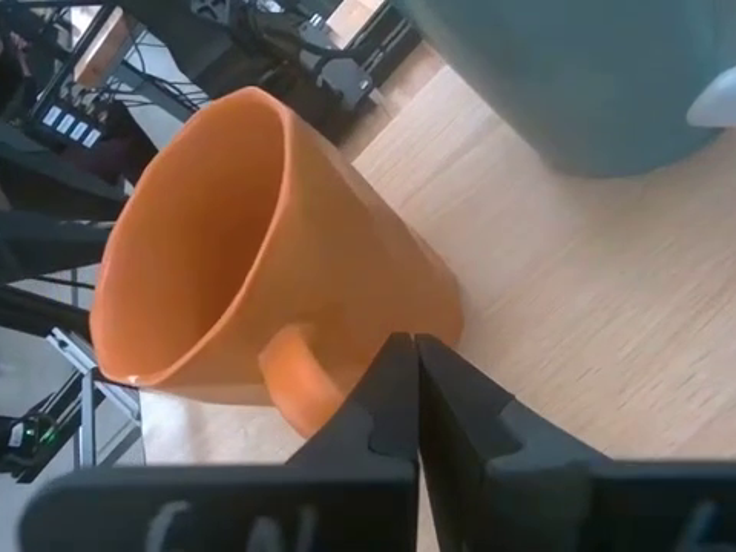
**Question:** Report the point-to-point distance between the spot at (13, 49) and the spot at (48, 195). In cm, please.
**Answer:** 8.6

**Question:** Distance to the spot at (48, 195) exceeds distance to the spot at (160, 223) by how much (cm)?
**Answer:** 3.1

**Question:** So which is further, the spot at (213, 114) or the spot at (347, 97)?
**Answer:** spot at (347, 97)

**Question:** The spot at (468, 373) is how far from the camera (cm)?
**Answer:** 8.5

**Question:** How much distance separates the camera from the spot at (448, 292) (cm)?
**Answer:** 16.9

